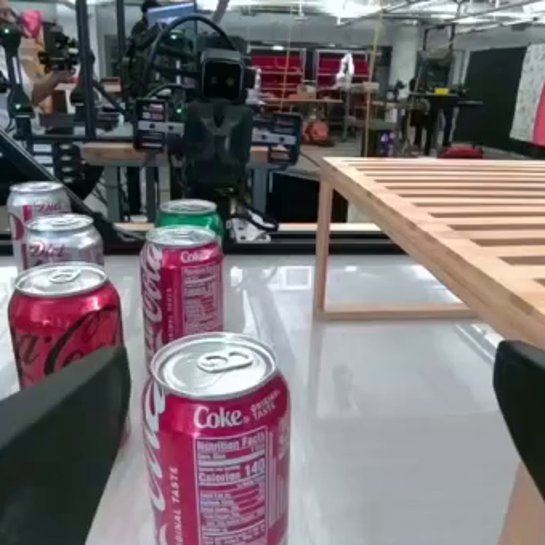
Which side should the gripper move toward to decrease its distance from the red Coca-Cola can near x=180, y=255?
Left.
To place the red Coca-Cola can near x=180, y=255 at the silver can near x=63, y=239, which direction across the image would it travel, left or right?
Left.
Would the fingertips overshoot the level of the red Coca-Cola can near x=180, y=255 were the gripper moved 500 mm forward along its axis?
Yes.
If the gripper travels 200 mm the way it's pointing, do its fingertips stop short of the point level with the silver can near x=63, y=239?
Yes.
